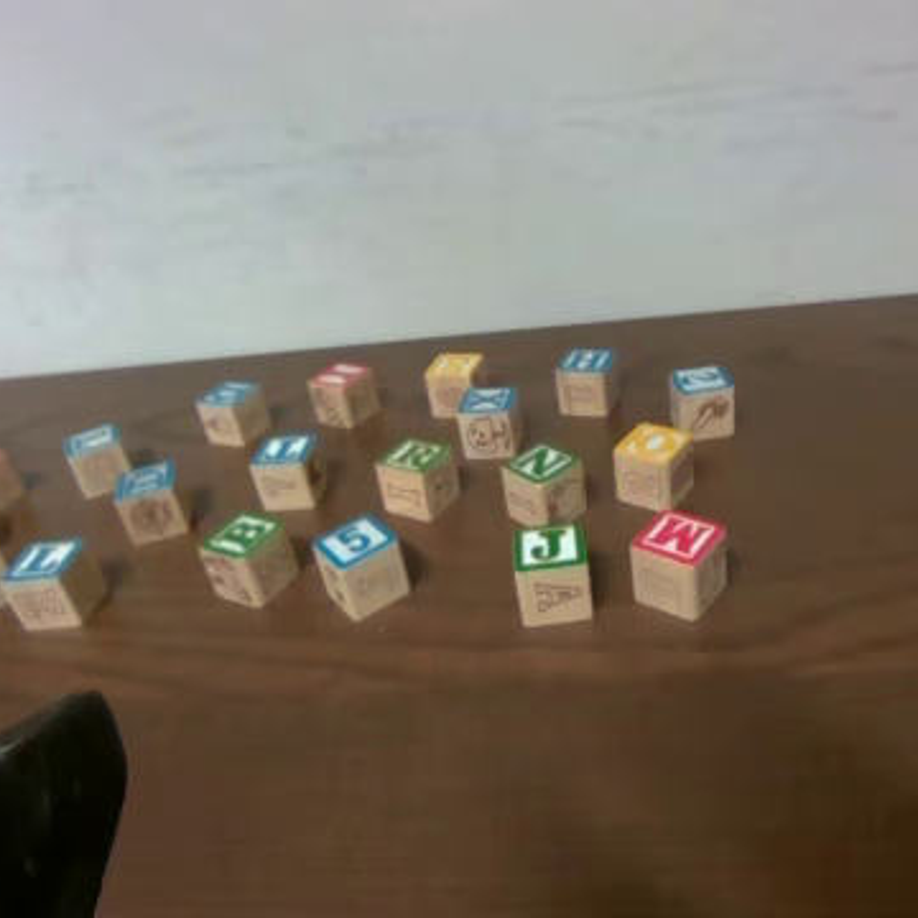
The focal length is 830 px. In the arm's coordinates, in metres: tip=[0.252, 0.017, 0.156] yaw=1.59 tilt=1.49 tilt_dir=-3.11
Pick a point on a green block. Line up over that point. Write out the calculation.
Green block: pixel (549, 546)
Going straight down, the gripper lands: below the image
Offset right in the image ~ -0.008 m
Offset up in the image ~ 0.212 m
Image right, in the arm's axes = (cos(yaw), sin(yaw)) = (cos(1.59), sin(1.59)) = (-0.019, 1.000)
Image up, in the arm's axes = (-sin(yaw), cos(yaw)) = (-1.000, -0.019)
Move = offset right * image right + offset up * image up = -0.008 * (-0.019, 1.000) + 0.212 * (-1.000, -0.019) = (-0.212, -0.012) m
Target = tip + move = (0.252, 0.017) + (-0.212, -0.012) = (0.040, 0.005) m
Length of the move = sqrt((-0.212)**2 + (-0.012)**2) = 0.212 m
Already lined up (within 0.02 m)? 0.212 >= 0.02, so no
